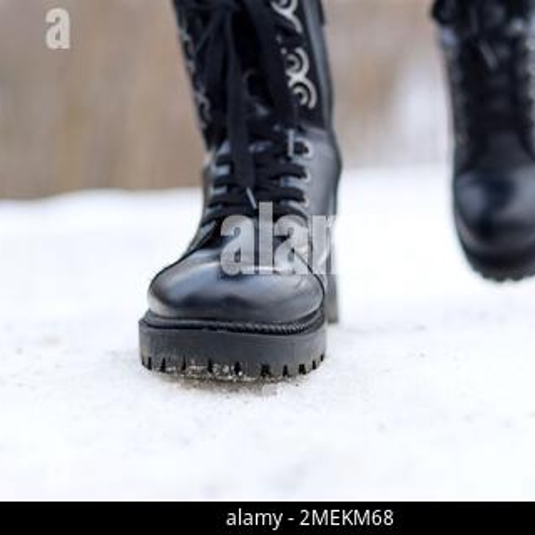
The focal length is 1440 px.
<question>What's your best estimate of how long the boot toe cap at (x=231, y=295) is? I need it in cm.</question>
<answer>9.5 centimetres, roughly.</answer>
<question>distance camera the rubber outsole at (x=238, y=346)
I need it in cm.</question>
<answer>Somewhere near 76.4 centimetres.</answer>
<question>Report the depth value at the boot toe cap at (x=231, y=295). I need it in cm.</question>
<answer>I'd say 77.5 centimetres.</answer>
